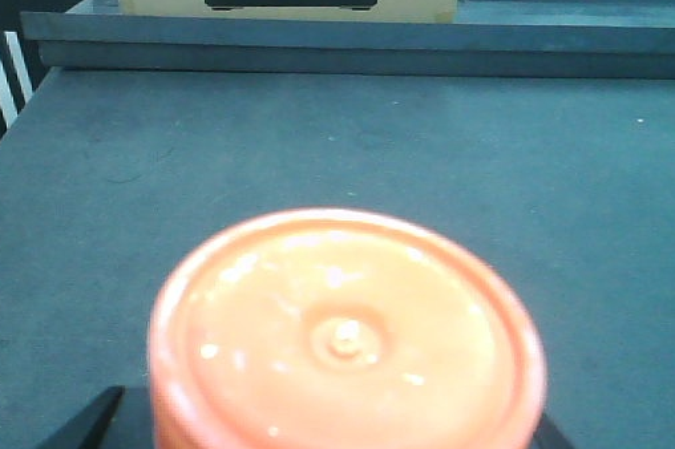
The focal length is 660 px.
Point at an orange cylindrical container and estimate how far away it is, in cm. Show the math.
Location: (348, 368)
Opposite edges: (152, 397), (544, 397)
Apparent span = 544 - 152 = 392 px
True span: about 4.7 cm
Depth = focal length * true span / apparent span = 660 * 4.7 / 392 = 7.9 cm
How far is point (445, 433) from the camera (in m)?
0.075
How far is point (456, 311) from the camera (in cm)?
8.9
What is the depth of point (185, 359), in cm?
8.1
